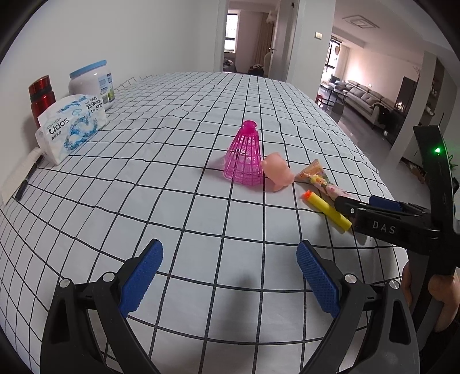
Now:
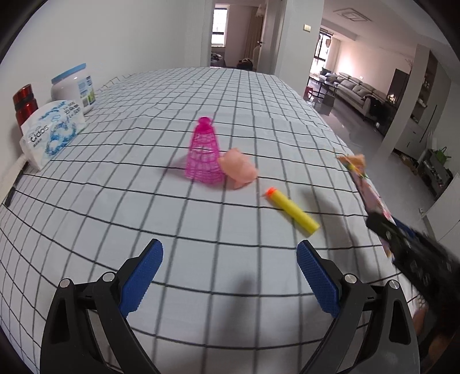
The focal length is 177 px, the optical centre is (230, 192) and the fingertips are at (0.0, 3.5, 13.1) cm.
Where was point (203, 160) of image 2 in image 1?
[245, 162]
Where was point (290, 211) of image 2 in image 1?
[329, 214]
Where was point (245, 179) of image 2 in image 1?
[285, 182]
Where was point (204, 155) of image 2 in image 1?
[247, 157]
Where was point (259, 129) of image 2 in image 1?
[286, 136]
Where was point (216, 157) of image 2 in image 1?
[259, 160]
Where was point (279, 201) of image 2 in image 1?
[317, 204]
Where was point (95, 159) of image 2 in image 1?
[122, 156]
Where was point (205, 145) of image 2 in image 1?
[248, 148]
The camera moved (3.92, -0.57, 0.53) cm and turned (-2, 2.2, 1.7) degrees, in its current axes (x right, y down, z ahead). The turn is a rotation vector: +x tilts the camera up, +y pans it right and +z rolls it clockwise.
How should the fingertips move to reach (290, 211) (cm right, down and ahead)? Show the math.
Match in image 1: (329, 214)
Lens distortion: too large to triangulate
Estimated depth ≈ 18.4 cm
Right of the camera ≈ 6.5 cm
Down from the camera ≈ 2.0 cm
From the fingertips = (right, down, depth) - fingertips = (6.5, 2.0, 18.4) - (0.0, 3.5, 13.1) = (6.5, -1.5, 5.3) cm
Between the fingers? no
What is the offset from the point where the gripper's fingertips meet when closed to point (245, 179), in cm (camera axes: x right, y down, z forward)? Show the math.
Match in image 1: (285, 182)
Lens distortion: too large to triangulate
Estimated depth ≈ 19.8 cm
Right of the camera = (x - centre x) × depth / focal length = (245 - 230) × 19.8 / 177 = 1.7 cm
Down from the camera = (y - centre y) × depth / focal length = (179 - 192) × 19.8 / 177 = -1.5 cm
From the fingertips = (right, down, depth) - fingertips = (1.7, -1.5, 19.8) - (0.0, 3.5, 13.1) = (1.7, -5.0, 6.7) cm
Between the fingers? no
